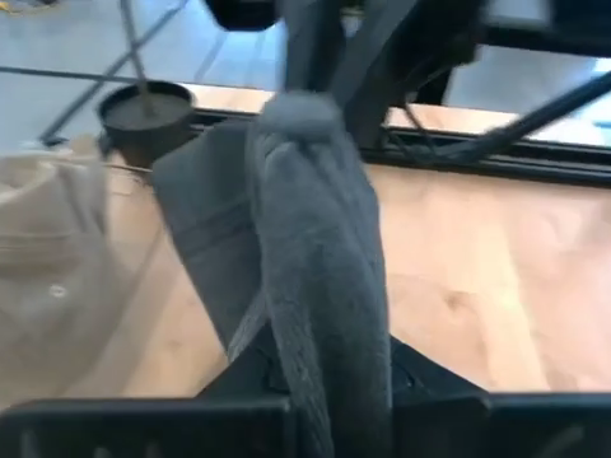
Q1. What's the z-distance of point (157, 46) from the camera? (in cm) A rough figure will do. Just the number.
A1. 276

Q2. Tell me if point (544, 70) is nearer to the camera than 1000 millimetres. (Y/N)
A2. N

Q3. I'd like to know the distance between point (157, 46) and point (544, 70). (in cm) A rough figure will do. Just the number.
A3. 238

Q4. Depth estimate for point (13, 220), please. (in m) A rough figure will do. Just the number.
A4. 0.20

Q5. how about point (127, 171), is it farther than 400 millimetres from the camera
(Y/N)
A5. Y

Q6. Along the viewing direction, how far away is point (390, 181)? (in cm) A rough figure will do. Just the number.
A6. 57

